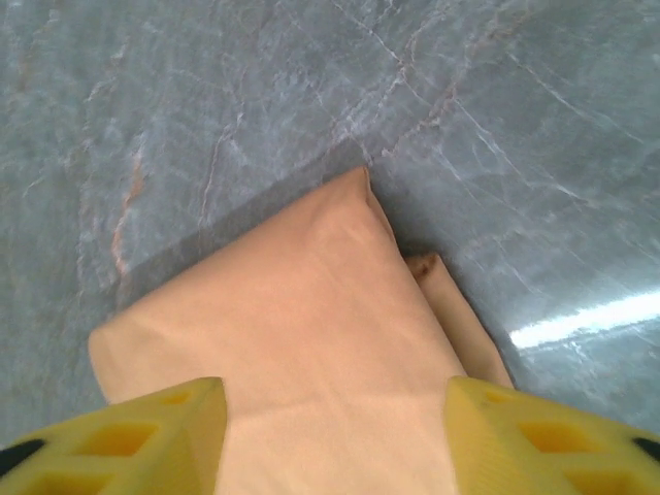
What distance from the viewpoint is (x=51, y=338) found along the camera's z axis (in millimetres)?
332

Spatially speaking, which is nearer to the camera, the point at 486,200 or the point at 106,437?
the point at 106,437

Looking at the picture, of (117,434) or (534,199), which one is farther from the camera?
(534,199)

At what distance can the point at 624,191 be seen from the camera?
131 millimetres

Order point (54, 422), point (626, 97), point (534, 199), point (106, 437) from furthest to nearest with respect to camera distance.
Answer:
point (54, 422) > point (534, 199) > point (626, 97) > point (106, 437)

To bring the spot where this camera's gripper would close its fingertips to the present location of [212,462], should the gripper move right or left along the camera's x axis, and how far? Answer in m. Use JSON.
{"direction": "left", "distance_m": 0.026}

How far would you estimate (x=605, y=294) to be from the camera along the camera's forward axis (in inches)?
5.76

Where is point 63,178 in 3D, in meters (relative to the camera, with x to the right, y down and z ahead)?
(-0.164, -0.039, 0.242)

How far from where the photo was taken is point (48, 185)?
0.250 meters

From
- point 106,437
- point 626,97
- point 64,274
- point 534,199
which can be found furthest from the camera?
point 64,274

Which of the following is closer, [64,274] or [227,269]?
[227,269]

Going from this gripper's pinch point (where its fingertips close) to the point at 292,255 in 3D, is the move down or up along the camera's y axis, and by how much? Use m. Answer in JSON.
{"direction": "up", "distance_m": 0.031}

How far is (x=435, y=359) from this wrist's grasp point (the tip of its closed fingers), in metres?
0.074

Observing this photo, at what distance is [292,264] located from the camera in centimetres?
16.6

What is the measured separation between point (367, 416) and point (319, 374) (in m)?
0.029

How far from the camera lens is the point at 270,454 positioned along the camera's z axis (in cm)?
21.6

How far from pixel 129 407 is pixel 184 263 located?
0.536 feet

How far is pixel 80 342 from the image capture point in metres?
0.315

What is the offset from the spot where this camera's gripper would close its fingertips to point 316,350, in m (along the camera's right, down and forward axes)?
(-0.009, 0.014, 0.095)

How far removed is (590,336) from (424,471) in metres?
0.092

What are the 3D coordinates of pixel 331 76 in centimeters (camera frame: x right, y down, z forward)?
(-0.1, -6.4, 15.4)

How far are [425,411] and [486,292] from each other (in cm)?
5.6

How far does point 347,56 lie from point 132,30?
104 millimetres

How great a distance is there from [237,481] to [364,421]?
0.330 feet

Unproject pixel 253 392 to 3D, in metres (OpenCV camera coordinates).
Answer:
(-0.042, 0.077, 0.210)

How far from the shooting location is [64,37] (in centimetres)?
19.7

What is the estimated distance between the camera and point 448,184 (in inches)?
6.01
